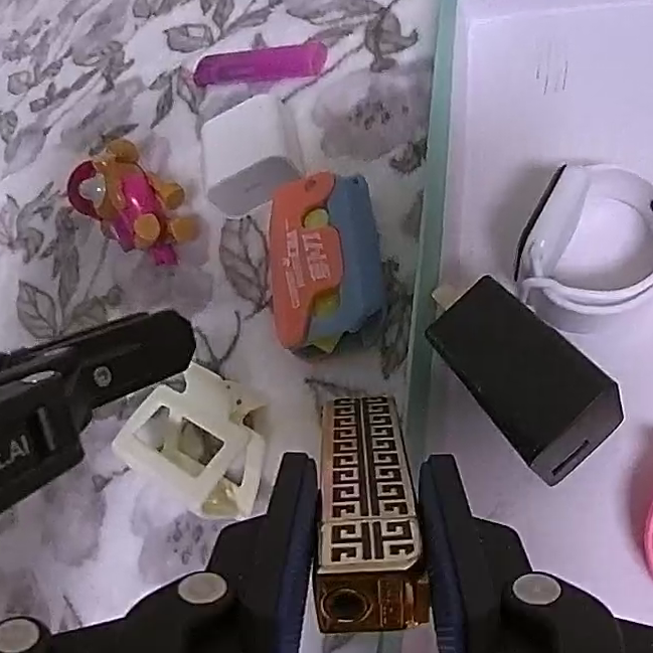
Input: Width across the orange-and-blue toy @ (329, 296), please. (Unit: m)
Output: 0.040 metres
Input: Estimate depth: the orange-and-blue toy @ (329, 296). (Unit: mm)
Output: 218 millimetres
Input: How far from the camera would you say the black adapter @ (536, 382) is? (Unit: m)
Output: 0.152 metres
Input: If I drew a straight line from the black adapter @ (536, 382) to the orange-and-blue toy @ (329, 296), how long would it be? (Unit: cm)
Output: 9.0 centimetres
